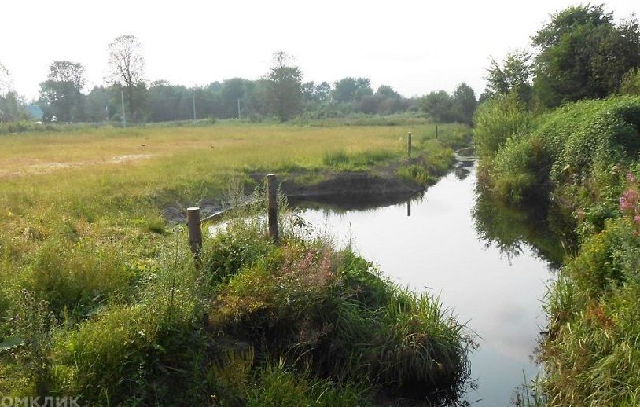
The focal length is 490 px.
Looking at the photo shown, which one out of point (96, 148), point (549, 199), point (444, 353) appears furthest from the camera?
point (96, 148)

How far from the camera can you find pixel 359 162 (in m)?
20.6

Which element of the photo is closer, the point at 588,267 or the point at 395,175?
the point at 588,267

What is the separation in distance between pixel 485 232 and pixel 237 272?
8.66 meters

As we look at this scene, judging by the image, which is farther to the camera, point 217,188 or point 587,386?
point 217,188

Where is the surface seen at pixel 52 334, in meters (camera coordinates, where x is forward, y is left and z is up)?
(4.54, 2.42, -1.18)

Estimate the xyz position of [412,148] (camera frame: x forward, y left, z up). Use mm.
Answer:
(26743, -5065, 3037)

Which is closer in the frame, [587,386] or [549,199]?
[587,386]

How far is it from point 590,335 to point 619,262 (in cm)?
127

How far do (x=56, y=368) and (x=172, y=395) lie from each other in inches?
40.1

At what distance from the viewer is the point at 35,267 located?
614 centimetres

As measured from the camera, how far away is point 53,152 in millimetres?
25467

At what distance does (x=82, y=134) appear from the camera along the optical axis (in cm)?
4244

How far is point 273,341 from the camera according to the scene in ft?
19.0

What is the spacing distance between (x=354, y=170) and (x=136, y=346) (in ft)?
50.6

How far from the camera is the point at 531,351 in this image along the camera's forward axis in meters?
6.64

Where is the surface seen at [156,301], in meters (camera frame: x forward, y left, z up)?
(4.99, 1.63, -0.98)

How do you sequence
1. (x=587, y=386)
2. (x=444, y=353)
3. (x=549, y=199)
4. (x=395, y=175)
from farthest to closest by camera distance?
(x=395, y=175) → (x=549, y=199) → (x=444, y=353) → (x=587, y=386)

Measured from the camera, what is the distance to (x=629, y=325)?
4.95 m

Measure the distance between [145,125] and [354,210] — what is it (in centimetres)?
4880

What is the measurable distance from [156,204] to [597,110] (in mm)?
13509

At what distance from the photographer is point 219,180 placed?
16.7 metres

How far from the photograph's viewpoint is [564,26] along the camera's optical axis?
2738 centimetres
